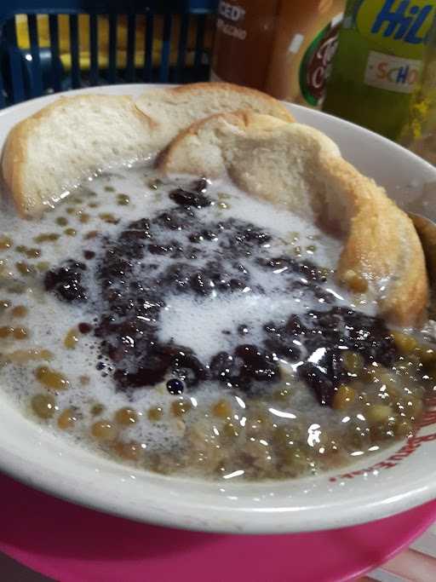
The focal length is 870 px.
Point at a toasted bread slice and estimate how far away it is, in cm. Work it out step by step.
Pixel: (315, 198)
Opposite edges: (205, 119), (427, 285)
Apparent size = √((427 - 205)² + (285 - 119)²) = 277 px
True size ≈ 8.5 cm
Depth = focal length · true size / apparent size = 870 · 8.5 / 277 = 26.7 cm
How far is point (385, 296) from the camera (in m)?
0.238
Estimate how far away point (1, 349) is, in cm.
21.6
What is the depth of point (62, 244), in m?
0.246
